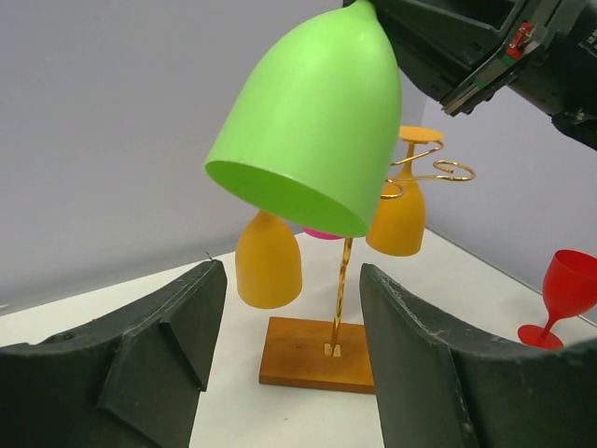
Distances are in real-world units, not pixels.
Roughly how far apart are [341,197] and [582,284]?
582mm

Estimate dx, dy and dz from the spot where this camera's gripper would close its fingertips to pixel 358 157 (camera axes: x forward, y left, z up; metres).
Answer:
(-0.010, -0.026, 0.043)

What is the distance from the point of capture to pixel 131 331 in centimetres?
7.6

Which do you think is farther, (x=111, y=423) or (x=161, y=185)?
(x=161, y=185)

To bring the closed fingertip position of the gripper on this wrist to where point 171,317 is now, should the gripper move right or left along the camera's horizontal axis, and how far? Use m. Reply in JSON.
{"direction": "left", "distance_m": 0.028}

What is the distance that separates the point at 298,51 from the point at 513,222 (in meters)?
0.857

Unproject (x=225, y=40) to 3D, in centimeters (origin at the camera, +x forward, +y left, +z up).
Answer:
(62.5, 13.3, 32.2)

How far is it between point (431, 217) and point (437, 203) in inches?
2.02

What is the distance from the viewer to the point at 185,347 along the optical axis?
3.99 inches

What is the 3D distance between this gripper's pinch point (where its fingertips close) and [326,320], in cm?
52.0

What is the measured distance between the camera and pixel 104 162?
2.029 ft

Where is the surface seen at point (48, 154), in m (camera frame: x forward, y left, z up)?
(0.566, 0.398, 0.115)

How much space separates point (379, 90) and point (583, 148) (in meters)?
0.756

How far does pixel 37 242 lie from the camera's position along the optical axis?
2.032 feet

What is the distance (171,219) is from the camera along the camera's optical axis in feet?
2.432

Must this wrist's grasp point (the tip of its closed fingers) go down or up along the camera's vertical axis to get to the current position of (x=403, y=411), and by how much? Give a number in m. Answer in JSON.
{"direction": "down", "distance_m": 0.025}

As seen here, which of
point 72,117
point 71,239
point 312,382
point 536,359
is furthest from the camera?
point 71,239

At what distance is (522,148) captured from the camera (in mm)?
791

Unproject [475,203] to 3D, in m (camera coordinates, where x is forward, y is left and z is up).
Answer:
(0.918, -0.437, 0.062)

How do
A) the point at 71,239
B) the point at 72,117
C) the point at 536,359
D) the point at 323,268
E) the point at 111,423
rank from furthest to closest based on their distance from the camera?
1. the point at 323,268
2. the point at 71,239
3. the point at 72,117
4. the point at 111,423
5. the point at 536,359

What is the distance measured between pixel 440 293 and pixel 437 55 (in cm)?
62.7

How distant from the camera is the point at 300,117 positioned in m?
0.135

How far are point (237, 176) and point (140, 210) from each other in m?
0.584

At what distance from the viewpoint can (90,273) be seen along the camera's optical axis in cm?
69.7

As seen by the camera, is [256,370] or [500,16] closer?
[500,16]

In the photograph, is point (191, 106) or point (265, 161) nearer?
point (265, 161)

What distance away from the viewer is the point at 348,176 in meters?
0.136
